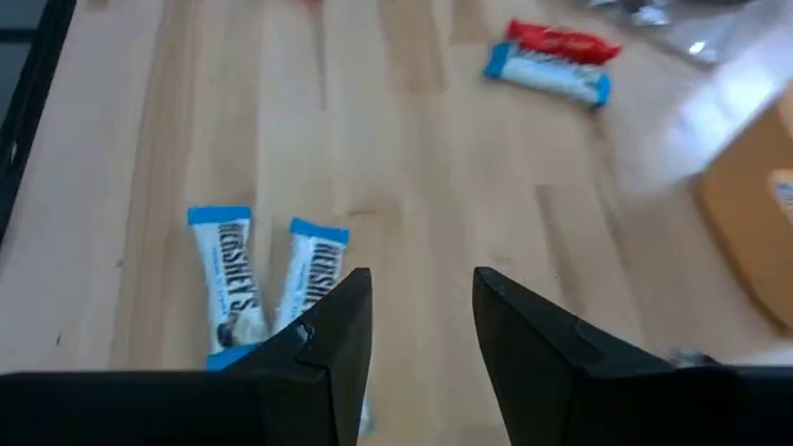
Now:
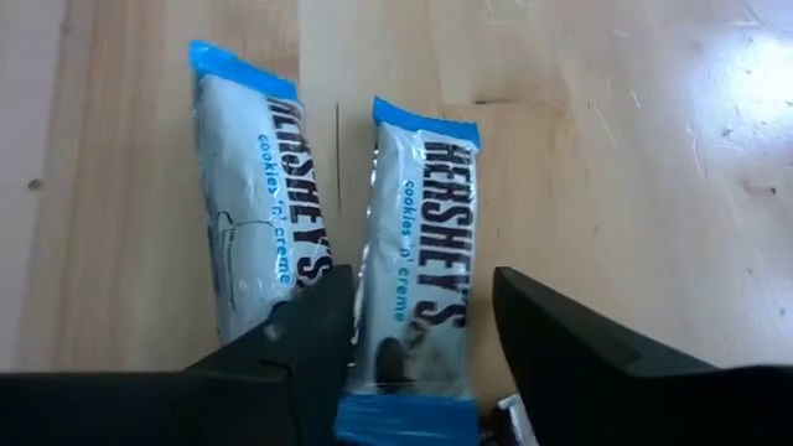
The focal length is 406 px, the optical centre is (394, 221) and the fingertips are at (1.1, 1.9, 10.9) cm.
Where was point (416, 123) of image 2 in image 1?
[313, 231]
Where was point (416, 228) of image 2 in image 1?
[304, 287]
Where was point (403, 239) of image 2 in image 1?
[297, 293]
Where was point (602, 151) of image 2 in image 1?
[417, 242]
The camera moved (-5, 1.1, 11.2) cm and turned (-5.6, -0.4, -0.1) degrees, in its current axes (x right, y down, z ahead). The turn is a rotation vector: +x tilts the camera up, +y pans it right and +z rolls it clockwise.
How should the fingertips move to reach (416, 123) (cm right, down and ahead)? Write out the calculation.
In image 1: (313, 231)
Lens distortion: small
Corrected for the turn = (313, 231) rotated by (5.6, 0.4, 0.1) degrees = (316, 191)
Shift in x = 316 − 416 = -100 px
Pixels from centre = 316 − 394 = -78 px
Depth = (focal length × move right − pixels from centre × move ahead) ÷ shift = (406 × (-5) − (-78) × 11.2) ÷ (-100) = (-2030 − (-873.6)) ÷ (-100) = -1156.4 ÷ (-100) = 11.6 cm
Right of the camera = (x − centre x) × depth ÷ focal length = (416 − 394) × 11.6 ÷ 406 = 0.6 cm
Down from the camera = (y − centre y) × depth ÷ focal length = (123 − 221) × 11.6 ÷ 406 = -2.8 cm
From the fingertips = (right, down, depth) − fingertips = (0.6, -2.8, 11.6) − (1.1, 1.9, 10.9) = (-0.5, -4.7, 0.7) cm
Between the fingers? no
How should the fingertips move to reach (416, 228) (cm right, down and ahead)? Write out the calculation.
In image 1: (304, 287)
Lens distortion: small
Corrected for the turn = (304, 287) rotated by (5.6, 0.4, 0.1) degrees = (308, 247)
Shift in x = 308 − 416 = -108 px
Pixels from centre = 308 − 394 = -86 px
Depth = (focal length × move right − pixels from centre × move ahead) ÷ shift = (406 × (-5) − (-86) × 11.2) ÷ (-108) = (-2030 − (-963.2)) ÷ (-108) = -1066.8 ÷ (-108) = 9.9 cm
Right of the camera = (x − centre x) × depth ÷ focal length = (416 − 394) × 9.9 ÷ 406 = 0.5 cm
Down from the camera = (y − centre y) × depth ÷ focal length = (228 − 221) × 9.9 ÷ 406 = 0.2 cm
From the fingertips = (right, down, depth) − fingertips = (0.5, 0.2, 9.9) − (1.1, 1.9, 10.9) = (-0.6, -1.7, -1.0) cm
Between the fingers? no
